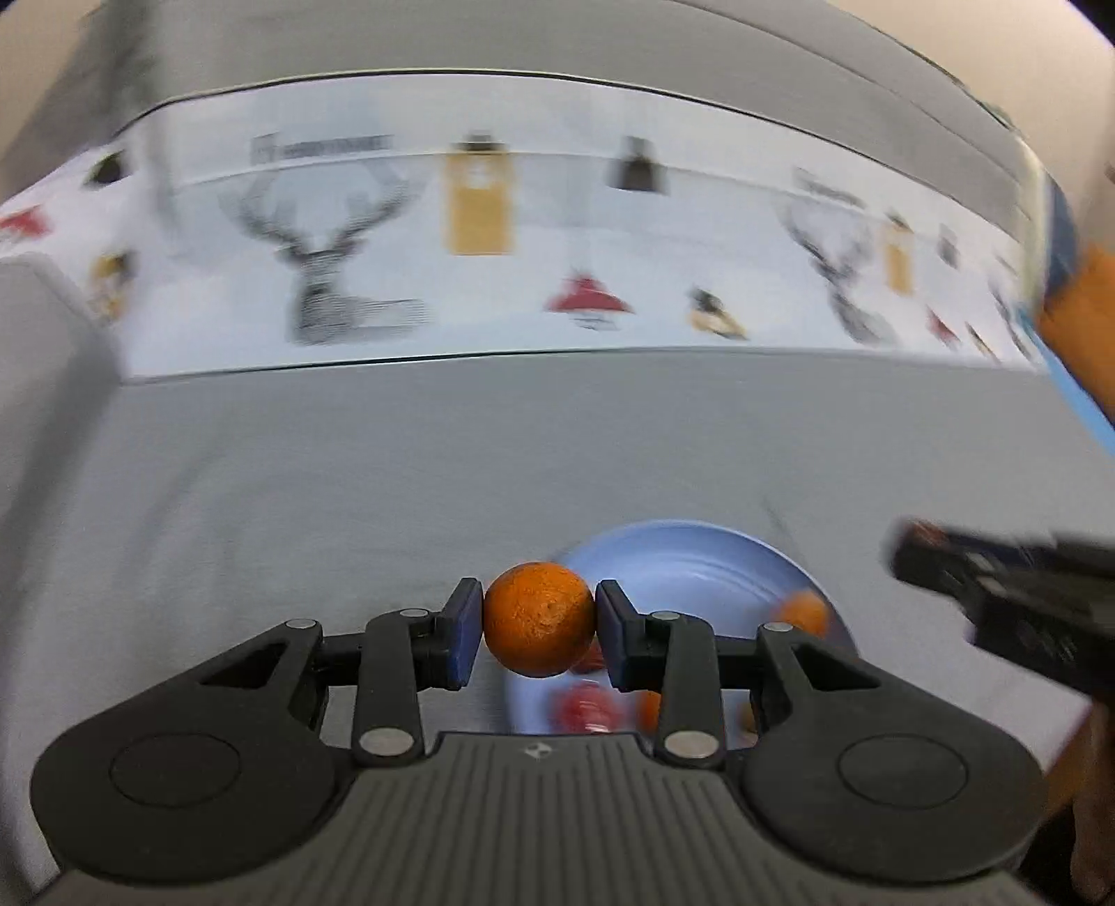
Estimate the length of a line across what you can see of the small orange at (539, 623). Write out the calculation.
Real span ≈ 3.4 cm
Edge pixels: (539, 562), (539, 677)
Span in pixels = 677 - 562 = 115 px
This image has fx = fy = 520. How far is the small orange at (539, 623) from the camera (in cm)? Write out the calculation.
Distance from the camera = focal length * real span / span in pixels = 520 * 3.4 / 115 = 15.4 cm
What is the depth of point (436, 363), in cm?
40.9
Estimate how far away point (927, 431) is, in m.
0.46
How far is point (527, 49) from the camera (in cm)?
39.4
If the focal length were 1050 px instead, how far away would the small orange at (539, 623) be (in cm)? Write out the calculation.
Distance from the camera = focal length * real span / span in pixels = 1050 * 3.4 / 115 = 31.0 cm
